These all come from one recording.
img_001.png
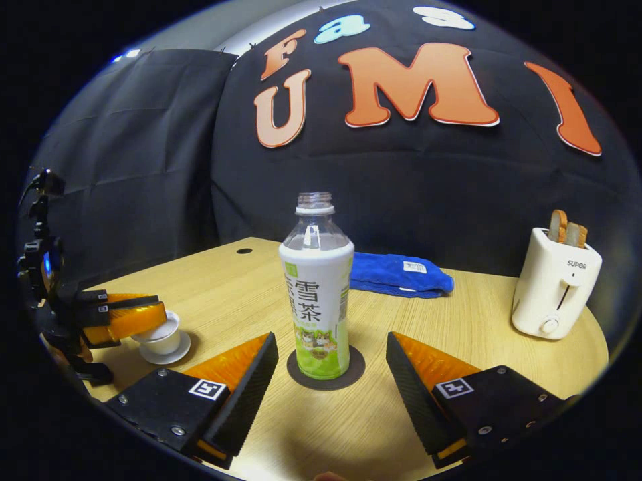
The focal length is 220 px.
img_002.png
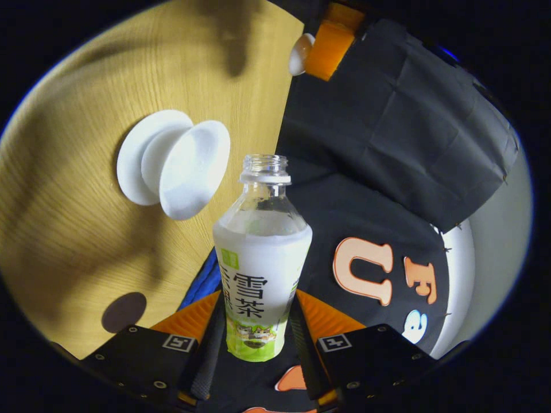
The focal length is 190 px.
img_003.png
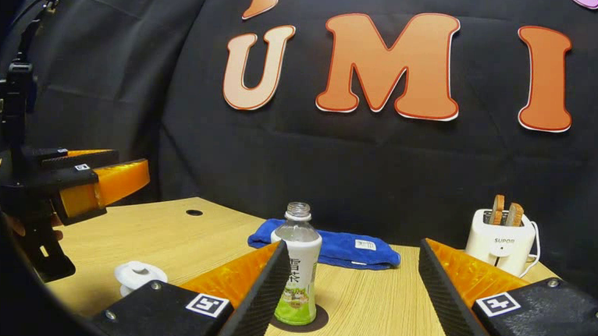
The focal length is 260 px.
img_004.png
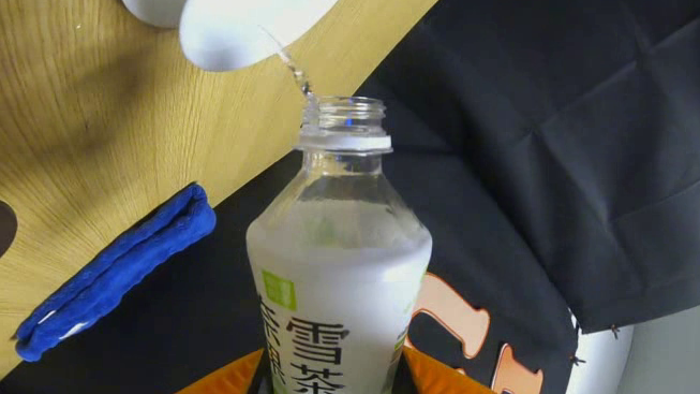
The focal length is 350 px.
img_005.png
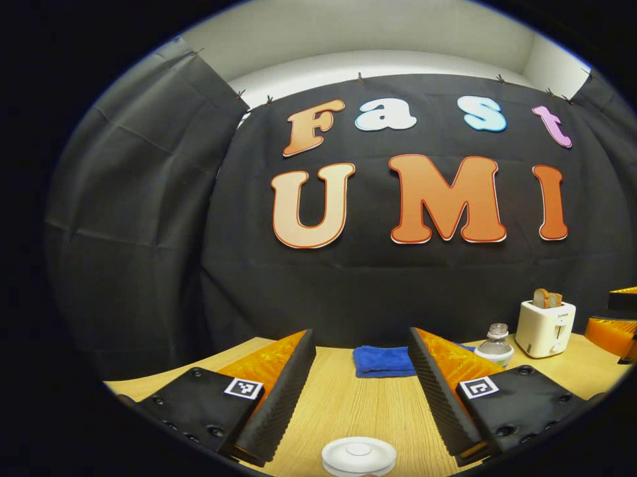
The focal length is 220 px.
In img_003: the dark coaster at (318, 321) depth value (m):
0.302
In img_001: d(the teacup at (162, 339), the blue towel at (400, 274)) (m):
0.405
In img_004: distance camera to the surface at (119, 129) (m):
0.147
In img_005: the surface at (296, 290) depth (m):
0.643
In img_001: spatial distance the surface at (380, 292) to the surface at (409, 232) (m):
0.168
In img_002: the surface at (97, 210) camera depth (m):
0.081
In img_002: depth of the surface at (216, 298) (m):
0.110
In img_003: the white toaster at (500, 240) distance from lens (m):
0.281
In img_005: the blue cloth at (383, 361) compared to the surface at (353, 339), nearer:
blue cloth at (383, 361)
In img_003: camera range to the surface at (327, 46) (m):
0.595
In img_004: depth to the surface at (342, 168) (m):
0.094
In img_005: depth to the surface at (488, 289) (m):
0.444
